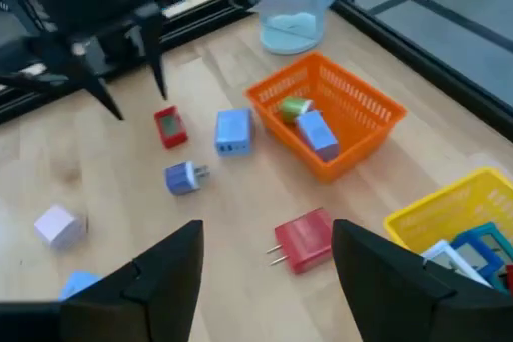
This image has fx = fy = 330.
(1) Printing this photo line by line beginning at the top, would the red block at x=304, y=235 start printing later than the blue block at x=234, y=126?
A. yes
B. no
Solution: A. yes
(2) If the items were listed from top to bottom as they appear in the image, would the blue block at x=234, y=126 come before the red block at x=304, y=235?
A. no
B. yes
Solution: B. yes
